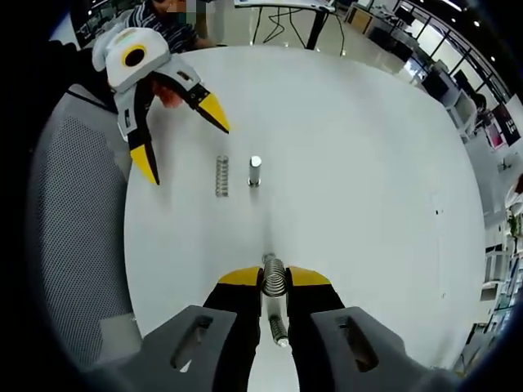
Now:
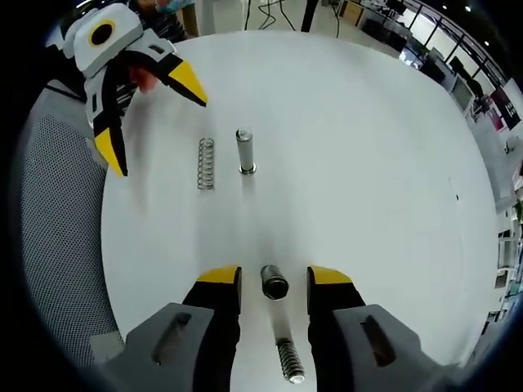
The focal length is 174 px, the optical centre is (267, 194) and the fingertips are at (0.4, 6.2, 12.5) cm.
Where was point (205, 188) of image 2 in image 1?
[221, 196]
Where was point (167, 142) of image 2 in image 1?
[188, 154]
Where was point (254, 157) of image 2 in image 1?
[260, 174]
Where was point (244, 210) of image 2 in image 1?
[251, 214]
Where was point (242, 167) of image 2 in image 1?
[250, 180]
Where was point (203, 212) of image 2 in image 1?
[218, 215]
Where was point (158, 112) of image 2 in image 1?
[178, 126]
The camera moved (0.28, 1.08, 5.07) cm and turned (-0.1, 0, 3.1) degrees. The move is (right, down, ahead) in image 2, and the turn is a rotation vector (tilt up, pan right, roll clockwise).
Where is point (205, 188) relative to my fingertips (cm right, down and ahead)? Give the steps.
Same point in image 1: (221, 196)
Lens distortion: too large to triangulate
Estimated depth: about 16.1 cm
Right of the camera: about -6.0 cm
Down from the camera: about -0.5 cm
From the fingertips = (right, down, depth) - fingertips = (-6.0, -0.5, 16.1) - (0.4, 6.2, 12.5) = (-6.4, -6.7, 3.6) cm
Between the fingers? no
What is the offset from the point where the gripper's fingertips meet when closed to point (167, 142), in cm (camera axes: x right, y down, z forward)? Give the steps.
Same point in image 1: (188, 154)
Lens distortion: too large to triangulate
Estimated depth: about 17.6 cm
Right of the camera: about -12.0 cm
Down from the camera: about -6.2 cm
From the fingertips = (right, down, depth) - fingertips = (-12.0, -6.2, 17.6) - (0.4, 6.2, 12.5) = (-12.4, -12.4, 5.1) cm
Between the fingers? no
